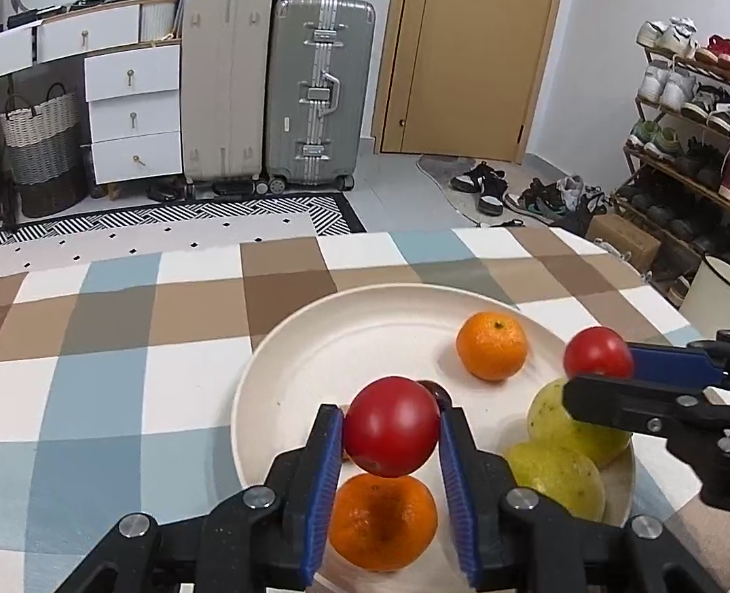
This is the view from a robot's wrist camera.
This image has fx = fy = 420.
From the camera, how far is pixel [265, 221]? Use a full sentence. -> In this image, the depth of pixel [265, 221] is roughly 1.56 m.
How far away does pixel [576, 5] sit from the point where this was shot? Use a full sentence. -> The depth of pixel [576, 5] is 1.96 m.
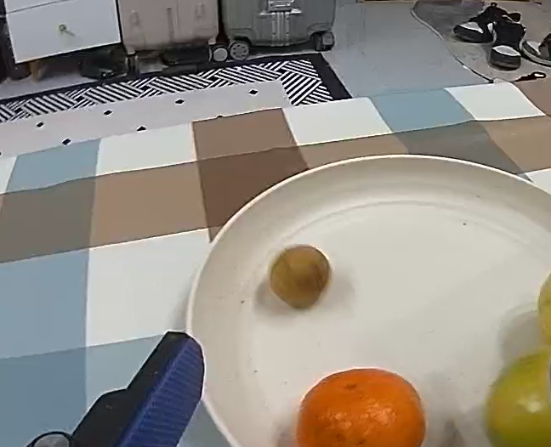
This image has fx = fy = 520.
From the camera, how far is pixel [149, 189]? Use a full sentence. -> In this image, the depth of pixel [149, 189] is roughly 0.37 m.
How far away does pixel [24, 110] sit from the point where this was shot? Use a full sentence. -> The depth of pixel [24, 110] is 1.62 m.
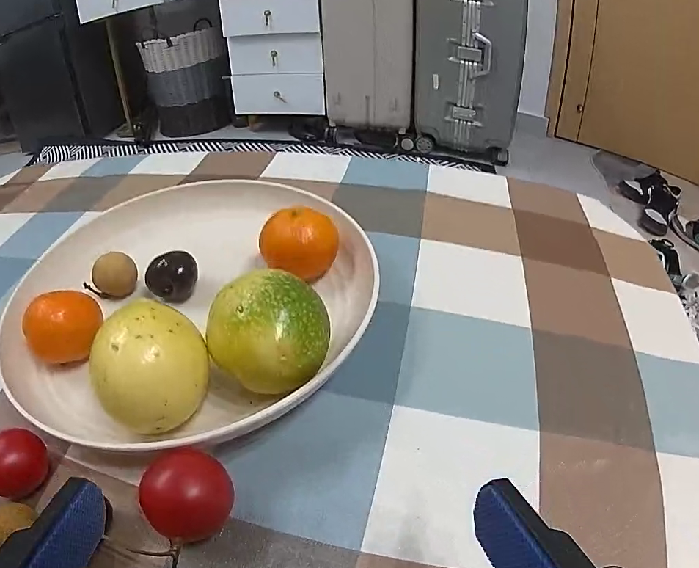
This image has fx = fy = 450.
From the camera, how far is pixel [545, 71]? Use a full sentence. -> In this image, the depth of pixel [545, 71] is roughly 1.75 m.
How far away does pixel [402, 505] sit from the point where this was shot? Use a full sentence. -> The depth of pixel [402, 505] is 0.16 m.
